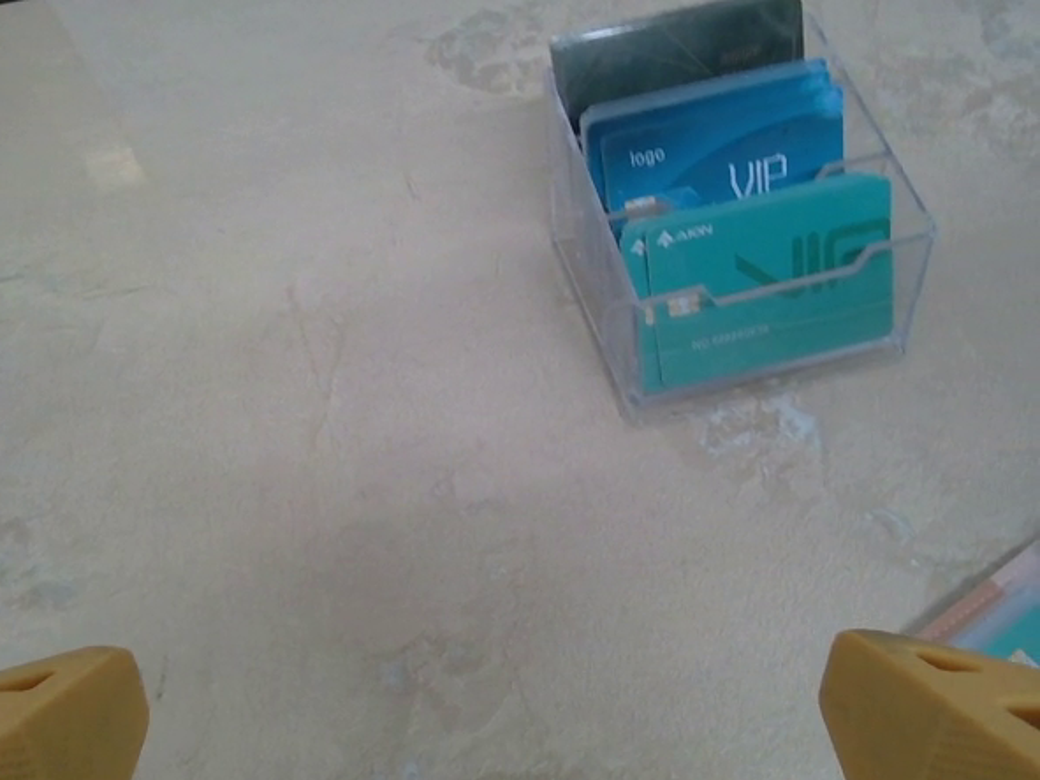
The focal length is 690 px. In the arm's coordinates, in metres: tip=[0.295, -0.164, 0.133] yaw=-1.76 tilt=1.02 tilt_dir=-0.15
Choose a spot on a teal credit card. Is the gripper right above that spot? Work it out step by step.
Teal credit card: pixel (717, 268)
Going straight down, the gripper lands at: (497, 763)
Gap right in the picture ≈ 0.075 m
Gap up in the picture ≈ 0.143 m
Picture right, in the arm's axes = (cos(yaw), sin(yaw)) = (cos(-1.76), sin(-1.76)) = (-0.188, -0.982)
Picture up, in the arm's axes = (-sin(yaw), cos(yaw)) = (0.982, -0.188)
Move = gap right × picture right + gap up × picture up = 0.075 × (-0.188, -0.982) + 0.143 × (0.982, -0.188) = (0.126, -0.101) m
New position = tip + move = (0.295, -0.164) + (0.126, -0.101) = (0.421, -0.265) m
Distance to move = √(0.126² + (-0.101)²) = 0.161 m
Lined up (within 0.02 m)? 0.161 ≥ 0.02, so no
